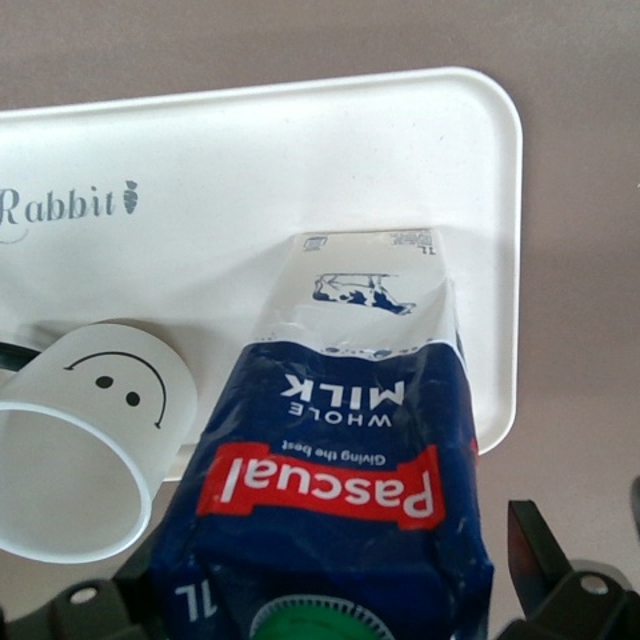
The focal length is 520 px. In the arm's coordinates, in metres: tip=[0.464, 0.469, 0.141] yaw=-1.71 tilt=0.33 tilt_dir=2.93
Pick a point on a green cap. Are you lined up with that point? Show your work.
Green cap: pixel (299, 620)
Where the gripper would land: (373, 319)
Offset right in the picture ≈ -0.006 m
Offset up in the picture ≈ 0.027 m, ignoring height (the point only appears below the landing spot because of the viewpoint)
Picture right, in the arm's axes = (cos(yaw), sin(yaw)) = (cos(-1.71), sin(-1.71)) = (-0.139, -0.990)
Picture up, in the arm's axes = (-sin(yaw), cos(yaw)) = (0.990, -0.139)
Move = offset right × picture right + offset up × picture up = -0.006 × (-0.139, -0.990) + 0.027 × (0.990, -0.139) = (0.028, 0.002) m
New position = tip + move = (0.464, 0.469) + (0.028, 0.002) = (0.492, 0.471) m
Distance to move = √(0.028² + 0.002²) = 0.028 m
Lined up (within 0.02 m)? 0.028 ≥ 0.02, so no
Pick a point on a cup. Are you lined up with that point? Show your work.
Cup: pixel (68, 450)
Where the gripper would land: (373, 319)
Offset right in the picture ≈ -0.164 m
Offset up in the picture ≈ -0.054 m
Picture right, in the arm's axes = (cos(yaw), sin(yaw)) = (cos(-1.71), sin(-1.71)) = (-0.139, -0.990)
Picture up, in the arm's axes = (-sin(yaw), cos(yaw)) = (0.990, -0.139)
Move = offset right × picture right + offset up × picture up = -0.164 × (-0.139, -0.990) + (-0.054) × (0.990, -0.139) = (-0.031, 0.170) m
New position = tip + move = (0.464, 0.469) + (-0.031, 0.170) = (0.433, 0.639) m
Distance to move = √((-0.031)² + 0.170²) = 0.173 m
Lined up (within 0.02 m)? 0.173 ≥ 0.02, so no
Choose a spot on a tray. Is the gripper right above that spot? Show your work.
Tray: pixel (148, 212)
Where the gripper would land: (373, 319)
Offset right in the picture ≈ -0.113 m
Offset up in the picture ≈ 0.064 m
Picture right, in the arm's axes = (cos(yaw), sin(yaw)) = (cos(-1.71), sin(-1.71)) = (-0.139, -0.990)
Picture up, in the arm's axes = (-sin(yaw), cos(yaw)) = (0.990, -0.139)
Move = offset right × picture right + offset up × picture up = -0.113 × (-0.139, -0.990) + 0.064 × (0.990, -0.139) = (0.079, 0.103) m
New position = tip + move = (0.464, 0.469) + (0.079, 0.103) = (0.543, 0.572) m
Distance to move = √(0.079² + 0.103²) = 0.130 m
Lined up (within 0.02 m)? 0.130 ≥ 0.02, so no
